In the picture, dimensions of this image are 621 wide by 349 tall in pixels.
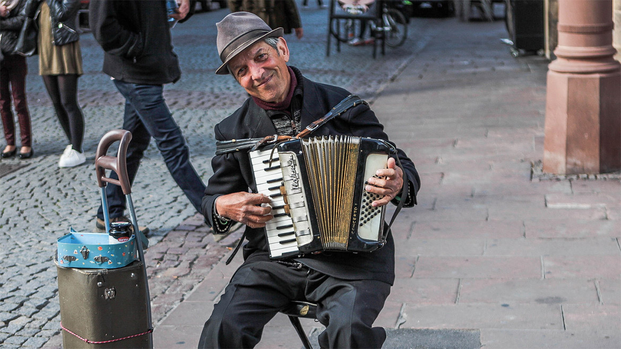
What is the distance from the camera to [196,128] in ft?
26.0

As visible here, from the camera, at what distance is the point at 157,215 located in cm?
538

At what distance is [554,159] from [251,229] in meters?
3.65

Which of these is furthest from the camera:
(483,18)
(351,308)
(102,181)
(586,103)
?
(483,18)

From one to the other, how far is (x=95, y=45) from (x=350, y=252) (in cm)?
1322

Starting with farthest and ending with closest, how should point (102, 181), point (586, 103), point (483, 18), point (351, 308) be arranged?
point (483, 18) > point (586, 103) > point (102, 181) > point (351, 308)

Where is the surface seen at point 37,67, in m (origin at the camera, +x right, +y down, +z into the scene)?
(-4.65, -1.83, 12.52)

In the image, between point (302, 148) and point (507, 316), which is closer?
point (302, 148)

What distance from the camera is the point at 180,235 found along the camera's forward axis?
498cm

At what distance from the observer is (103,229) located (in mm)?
5043

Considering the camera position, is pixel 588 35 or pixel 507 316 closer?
pixel 507 316

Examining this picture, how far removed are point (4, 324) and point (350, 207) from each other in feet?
7.08

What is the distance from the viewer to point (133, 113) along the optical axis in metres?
4.86

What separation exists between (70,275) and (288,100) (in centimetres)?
105

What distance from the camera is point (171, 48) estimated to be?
4980 mm

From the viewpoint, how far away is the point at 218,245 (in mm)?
4797

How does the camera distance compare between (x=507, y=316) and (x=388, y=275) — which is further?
(x=507, y=316)

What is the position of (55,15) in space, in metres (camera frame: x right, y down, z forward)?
(-2.11, -1.32, 6.08)

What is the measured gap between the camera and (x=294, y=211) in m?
2.61

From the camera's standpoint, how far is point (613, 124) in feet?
18.6

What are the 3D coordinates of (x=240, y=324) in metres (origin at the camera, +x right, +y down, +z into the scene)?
(-0.25, 0.53, 2.58)

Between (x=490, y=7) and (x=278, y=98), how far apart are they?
17789 mm

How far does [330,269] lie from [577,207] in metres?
2.97
